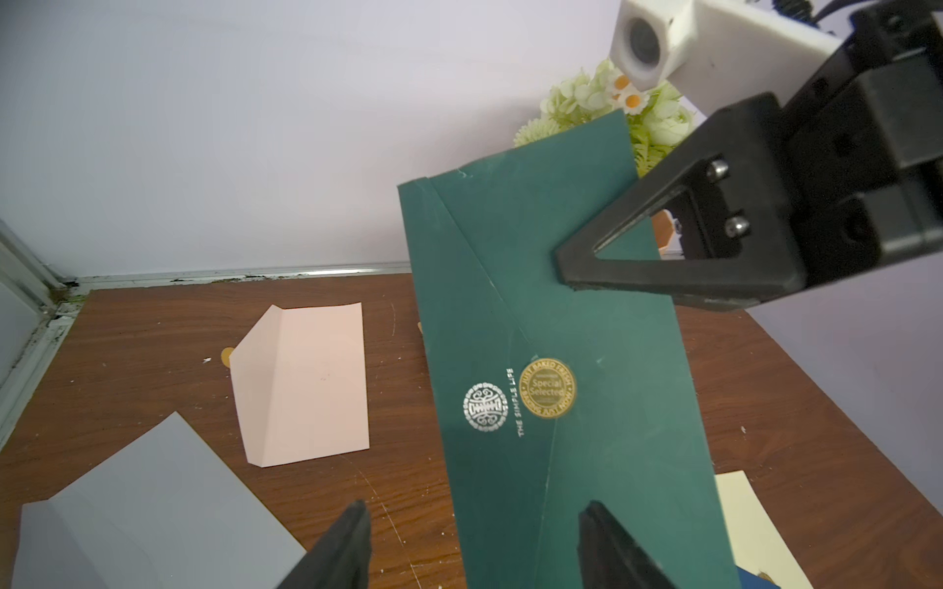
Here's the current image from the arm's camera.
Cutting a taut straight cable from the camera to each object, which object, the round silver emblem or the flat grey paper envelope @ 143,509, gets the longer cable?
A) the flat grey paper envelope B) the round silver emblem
A) the flat grey paper envelope
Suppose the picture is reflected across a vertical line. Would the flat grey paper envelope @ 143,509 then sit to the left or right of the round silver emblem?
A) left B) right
B) right
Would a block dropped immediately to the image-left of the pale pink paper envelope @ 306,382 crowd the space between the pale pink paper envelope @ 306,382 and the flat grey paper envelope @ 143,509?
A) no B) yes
B) yes
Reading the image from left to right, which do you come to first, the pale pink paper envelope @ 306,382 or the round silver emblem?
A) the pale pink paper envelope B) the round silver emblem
A) the pale pink paper envelope
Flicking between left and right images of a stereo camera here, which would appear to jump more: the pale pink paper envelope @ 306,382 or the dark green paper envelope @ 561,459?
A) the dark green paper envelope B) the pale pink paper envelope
A) the dark green paper envelope
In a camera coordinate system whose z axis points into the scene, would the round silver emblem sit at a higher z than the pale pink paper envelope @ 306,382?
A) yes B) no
B) no
